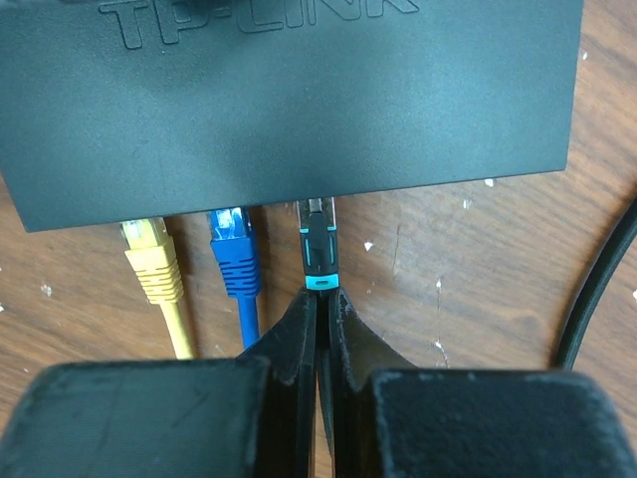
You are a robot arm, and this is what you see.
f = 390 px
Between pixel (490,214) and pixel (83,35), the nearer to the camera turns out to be pixel (83,35).
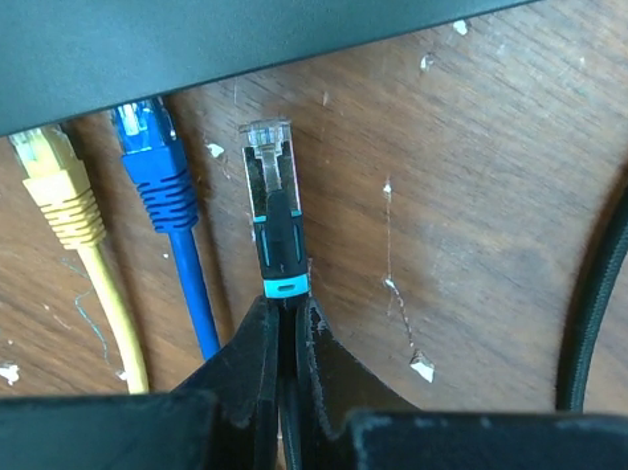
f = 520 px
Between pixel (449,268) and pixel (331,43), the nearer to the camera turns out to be pixel (331,43).
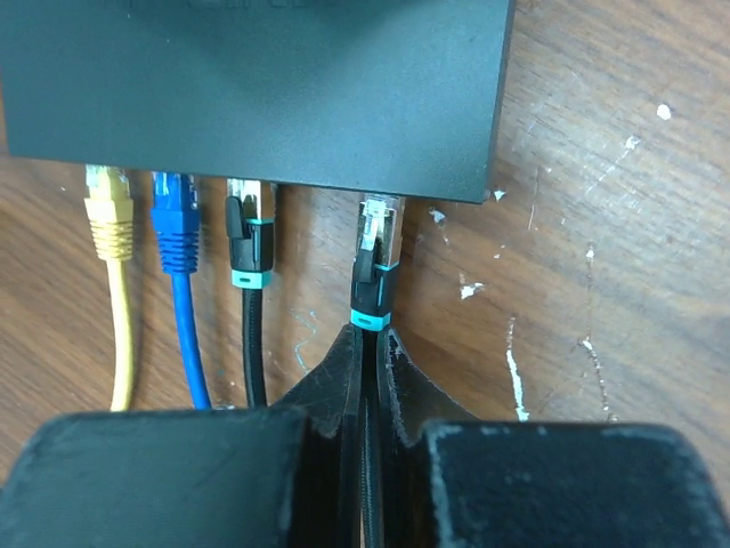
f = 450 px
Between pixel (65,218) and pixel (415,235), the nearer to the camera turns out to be pixel (415,235).
